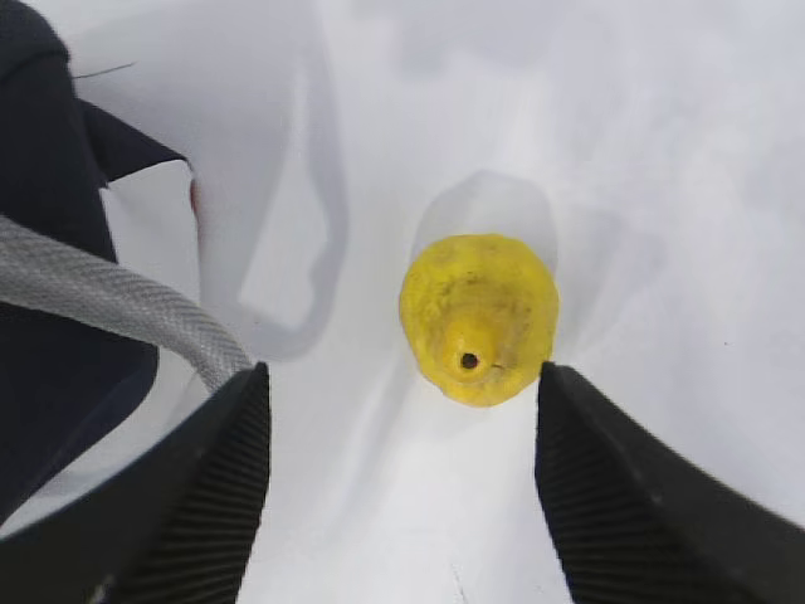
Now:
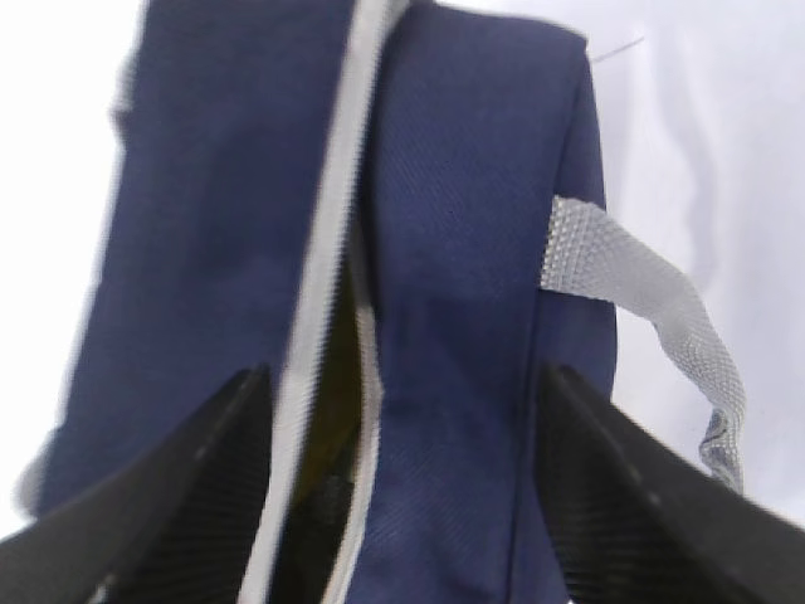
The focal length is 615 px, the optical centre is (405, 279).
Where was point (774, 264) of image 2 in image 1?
[644, 349]
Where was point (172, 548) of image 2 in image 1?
on the gripper
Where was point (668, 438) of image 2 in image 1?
[540, 539]
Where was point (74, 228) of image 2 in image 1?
out of view
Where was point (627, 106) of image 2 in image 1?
[497, 174]
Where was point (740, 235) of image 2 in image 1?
[611, 317]
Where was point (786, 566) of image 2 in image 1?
on the gripper
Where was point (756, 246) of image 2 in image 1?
[627, 329]
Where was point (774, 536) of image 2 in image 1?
on the gripper
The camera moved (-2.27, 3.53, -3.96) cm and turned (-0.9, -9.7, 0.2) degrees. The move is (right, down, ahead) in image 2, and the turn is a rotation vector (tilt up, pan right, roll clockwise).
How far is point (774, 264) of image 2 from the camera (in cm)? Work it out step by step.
In image 1: (644, 349)
Lens distortion: small
Without the rotation = (644, 349) rotated by (0.9, 9.7, -0.2) degrees = (773, 344)
Disparity in y = 344 - 264 = 80 px
Pixels from centre = 344 - 279 = 65 px
Depth = (focal length * move down - pixels from centre * move ahead) / disparity = (615 * 3.53 - 65 * (-3.96)) / 80 = (2170.95 - (-257.4)) / 80 = 2428.35 / 80 = 30.4 cm
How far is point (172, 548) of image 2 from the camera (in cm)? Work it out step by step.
In image 1: it moves with the camera, so can't triangulate
Depth by eye: about 7.2 cm
